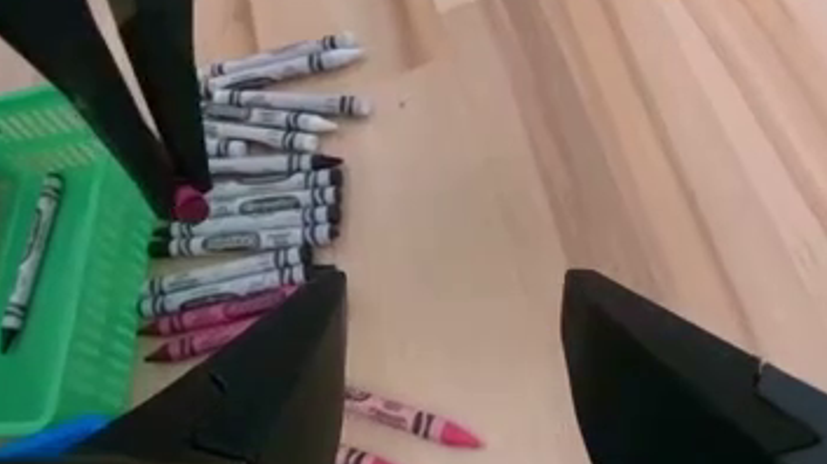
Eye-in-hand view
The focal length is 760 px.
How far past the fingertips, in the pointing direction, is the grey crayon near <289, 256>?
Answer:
~19.3 centimetres
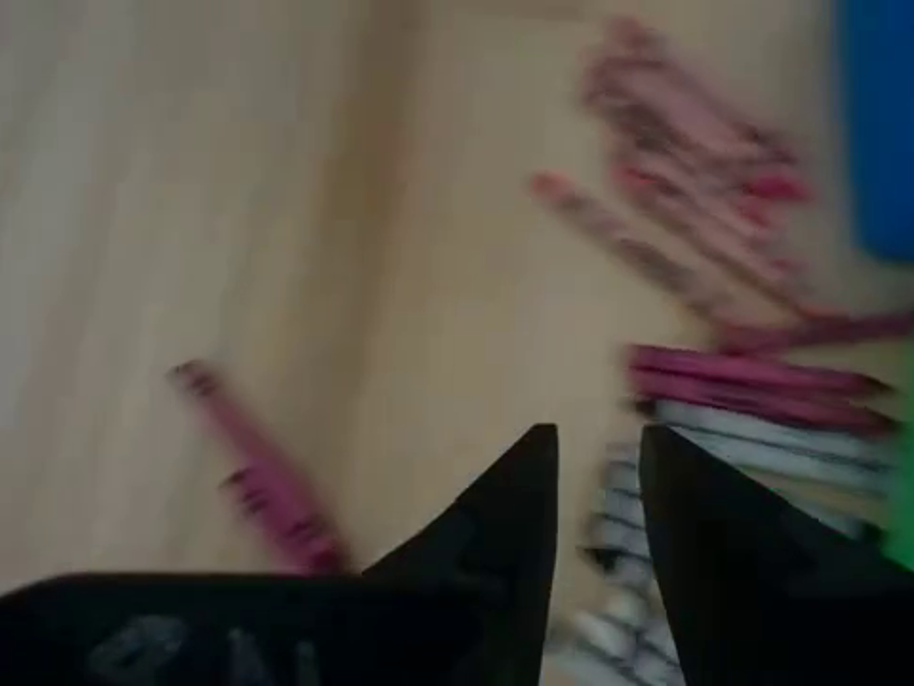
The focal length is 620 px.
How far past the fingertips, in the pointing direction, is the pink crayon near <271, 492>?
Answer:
~7.1 centimetres
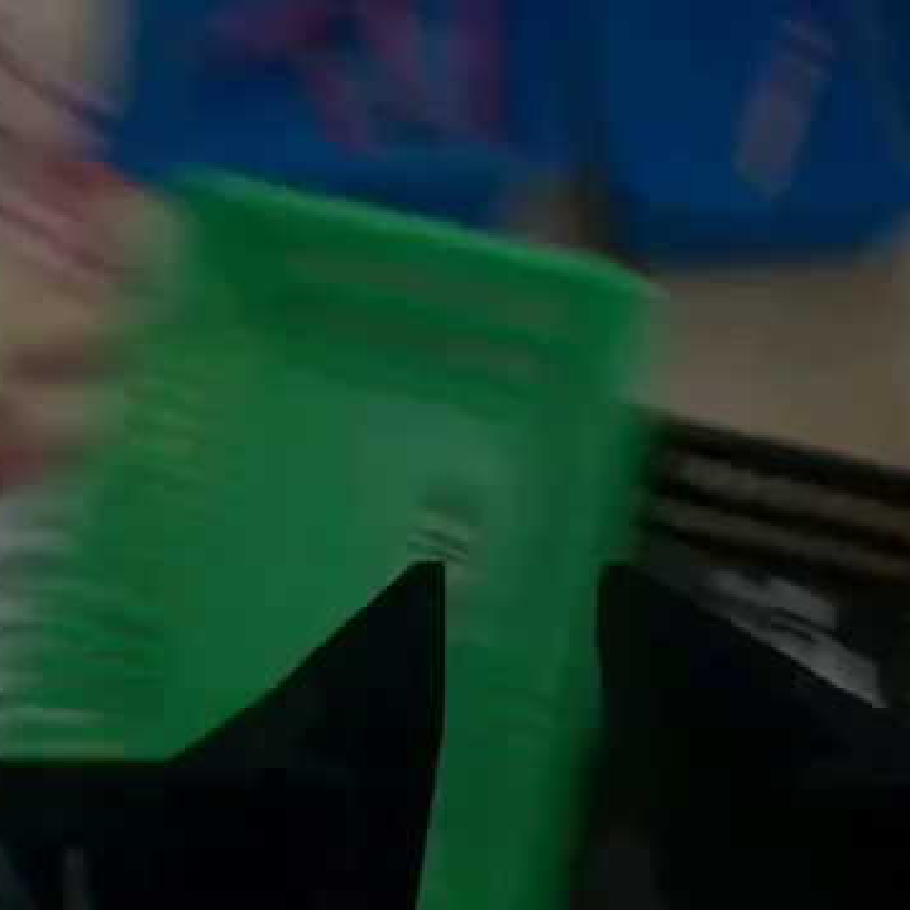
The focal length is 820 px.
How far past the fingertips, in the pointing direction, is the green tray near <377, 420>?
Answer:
~12.5 centimetres
